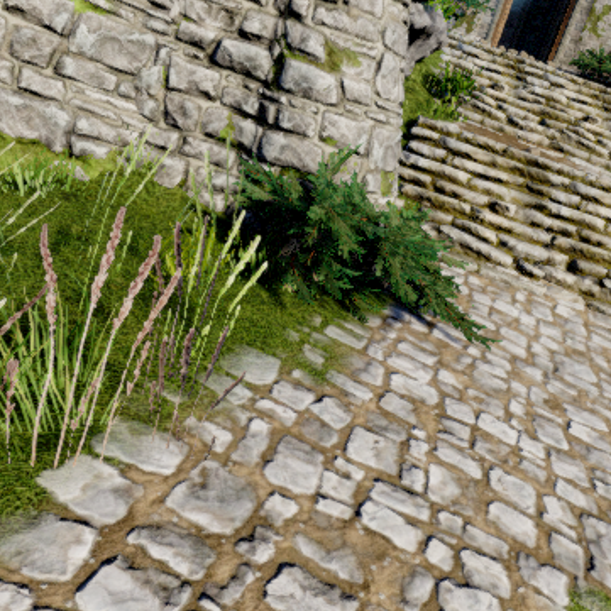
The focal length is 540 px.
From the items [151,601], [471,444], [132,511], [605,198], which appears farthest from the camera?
[605,198]

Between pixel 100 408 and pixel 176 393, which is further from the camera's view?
pixel 176 393

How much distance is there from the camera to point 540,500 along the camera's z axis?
3514mm

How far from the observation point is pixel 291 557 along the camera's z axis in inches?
102

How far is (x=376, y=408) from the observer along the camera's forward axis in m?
3.88

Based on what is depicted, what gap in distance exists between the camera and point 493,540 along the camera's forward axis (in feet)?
9.99

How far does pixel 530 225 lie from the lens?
796 centimetres

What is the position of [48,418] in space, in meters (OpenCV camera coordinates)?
(-1.23, 0.55, 2.94)

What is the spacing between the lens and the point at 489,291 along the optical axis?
269 inches

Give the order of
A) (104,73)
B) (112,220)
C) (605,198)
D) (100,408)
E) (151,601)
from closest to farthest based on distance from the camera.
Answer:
1. (151,601)
2. (100,408)
3. (112,220)
4. (104,73)
5. (605,198)

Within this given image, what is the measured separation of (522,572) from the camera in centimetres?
289

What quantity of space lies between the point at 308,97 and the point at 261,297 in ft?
7.56

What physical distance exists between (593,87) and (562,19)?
4354 millimetres

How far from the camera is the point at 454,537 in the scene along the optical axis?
2982mm

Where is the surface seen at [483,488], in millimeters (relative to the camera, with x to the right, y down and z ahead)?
(1167, 1184, 3441)

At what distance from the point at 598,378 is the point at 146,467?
16.3 feet

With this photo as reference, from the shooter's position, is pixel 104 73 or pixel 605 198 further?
pixel 605 198

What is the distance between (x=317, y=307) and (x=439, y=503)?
7.48 feet

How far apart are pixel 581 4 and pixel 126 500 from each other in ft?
55.4

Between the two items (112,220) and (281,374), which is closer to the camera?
(281,374)

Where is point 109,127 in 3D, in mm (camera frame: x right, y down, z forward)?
(-2041, -1917, 6117)

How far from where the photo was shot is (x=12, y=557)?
228cm

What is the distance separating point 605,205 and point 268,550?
8.49m
